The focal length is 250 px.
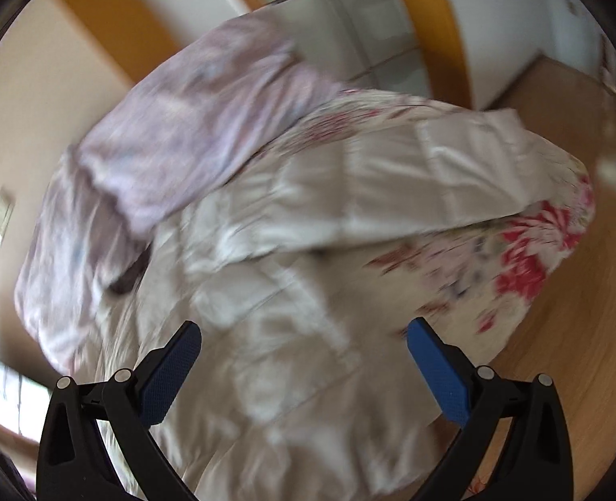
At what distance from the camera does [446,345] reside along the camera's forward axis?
0.256ft

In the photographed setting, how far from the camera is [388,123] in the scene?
0.341m

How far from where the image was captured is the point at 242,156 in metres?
0.453

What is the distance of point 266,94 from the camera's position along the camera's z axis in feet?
1.394

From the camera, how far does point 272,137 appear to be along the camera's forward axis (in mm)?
459

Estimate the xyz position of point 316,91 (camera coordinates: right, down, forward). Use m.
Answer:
(0.019, -0.341, 0.454)

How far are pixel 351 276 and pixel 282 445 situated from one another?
135 mm

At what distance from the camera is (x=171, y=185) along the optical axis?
0.442 m

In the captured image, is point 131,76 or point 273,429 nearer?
point 273,429

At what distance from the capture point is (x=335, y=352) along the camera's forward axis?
151 mm

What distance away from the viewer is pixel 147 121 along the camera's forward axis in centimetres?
37.8

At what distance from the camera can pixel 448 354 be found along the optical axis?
0.238 feet

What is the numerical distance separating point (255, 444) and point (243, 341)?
0.088 metres

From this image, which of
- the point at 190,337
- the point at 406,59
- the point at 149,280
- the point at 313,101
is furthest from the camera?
the point at 406,59

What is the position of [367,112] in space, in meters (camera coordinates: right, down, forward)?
(0.108, -0.248, 0.388)

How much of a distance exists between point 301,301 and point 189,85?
1.567 feet

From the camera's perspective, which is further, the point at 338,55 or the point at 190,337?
the point at 338,55

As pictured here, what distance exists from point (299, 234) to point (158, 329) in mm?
208

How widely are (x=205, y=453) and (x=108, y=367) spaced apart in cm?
29.3

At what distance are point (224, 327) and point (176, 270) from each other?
0.169 meters

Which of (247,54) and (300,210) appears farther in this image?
(247,54)

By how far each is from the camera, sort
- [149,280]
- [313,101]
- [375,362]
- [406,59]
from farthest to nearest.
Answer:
[406,59], [313,101], [149,280], [375,362]

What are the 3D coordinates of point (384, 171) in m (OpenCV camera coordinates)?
(0.075, -0.077, 0.226)
